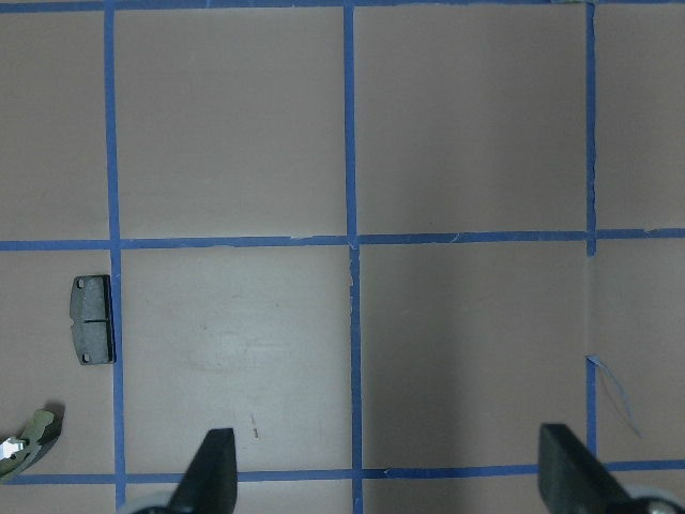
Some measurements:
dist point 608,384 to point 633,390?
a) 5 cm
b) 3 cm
b
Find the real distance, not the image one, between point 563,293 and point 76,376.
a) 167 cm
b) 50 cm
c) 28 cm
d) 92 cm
b
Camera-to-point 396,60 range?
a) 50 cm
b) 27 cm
a
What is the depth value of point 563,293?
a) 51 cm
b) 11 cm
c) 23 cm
a
